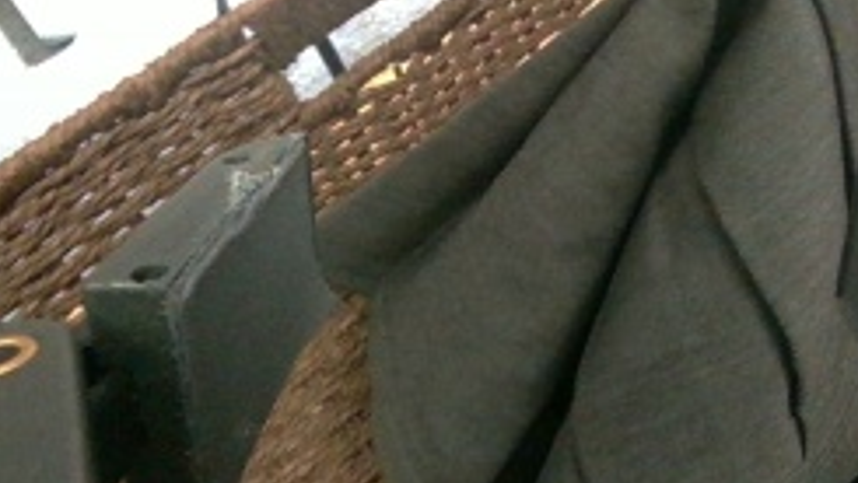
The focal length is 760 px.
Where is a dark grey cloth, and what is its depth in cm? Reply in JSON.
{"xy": [639, 404], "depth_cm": 16.5}
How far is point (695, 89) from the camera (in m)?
0.177
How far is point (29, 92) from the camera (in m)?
1.234
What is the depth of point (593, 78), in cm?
18.2
